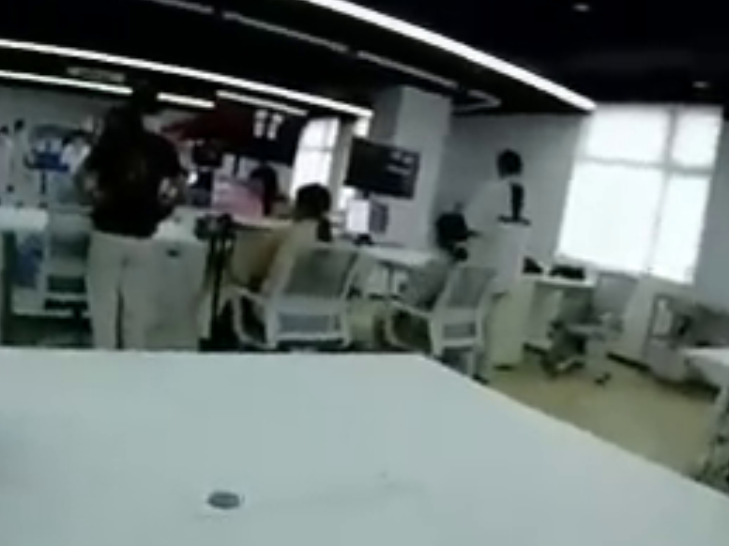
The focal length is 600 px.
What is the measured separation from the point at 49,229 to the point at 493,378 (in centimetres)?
322.6

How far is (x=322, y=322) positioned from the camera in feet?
10.221

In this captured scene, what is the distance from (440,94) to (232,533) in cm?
648.2

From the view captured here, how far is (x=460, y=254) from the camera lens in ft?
11.002

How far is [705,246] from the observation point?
4.738m

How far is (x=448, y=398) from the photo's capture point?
1.148 metres

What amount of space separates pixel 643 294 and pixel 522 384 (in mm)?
1682

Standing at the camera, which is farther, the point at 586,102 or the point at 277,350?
the point at 586,102

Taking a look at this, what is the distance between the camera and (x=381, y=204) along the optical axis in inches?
165.05

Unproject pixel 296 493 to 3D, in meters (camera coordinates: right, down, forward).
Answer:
(-0.090, 0.257, 0.677)

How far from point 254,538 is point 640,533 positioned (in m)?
0.467

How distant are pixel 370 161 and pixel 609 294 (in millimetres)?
2546

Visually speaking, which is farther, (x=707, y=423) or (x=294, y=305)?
(x=707, y=423)

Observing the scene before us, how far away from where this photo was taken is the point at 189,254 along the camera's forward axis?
3.248 m

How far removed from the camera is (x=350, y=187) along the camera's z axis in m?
3.976

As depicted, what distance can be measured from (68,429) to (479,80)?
6.110 meters

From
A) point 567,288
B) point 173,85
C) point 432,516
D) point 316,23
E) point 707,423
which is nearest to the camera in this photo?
point 432,516

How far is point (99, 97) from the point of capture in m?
6.227

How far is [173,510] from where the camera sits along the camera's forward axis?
59.3cm

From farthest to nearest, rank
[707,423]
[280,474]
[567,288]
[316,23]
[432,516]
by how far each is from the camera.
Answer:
[316,23], [567,288], [707,423], [280,474], [432,516]

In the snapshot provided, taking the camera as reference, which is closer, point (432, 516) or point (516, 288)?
point (432, 516)

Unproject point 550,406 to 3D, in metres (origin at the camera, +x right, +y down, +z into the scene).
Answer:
(1.226, 0.898, 3.780)

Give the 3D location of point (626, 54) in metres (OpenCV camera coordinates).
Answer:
(2.128, -1.920, 4.506)
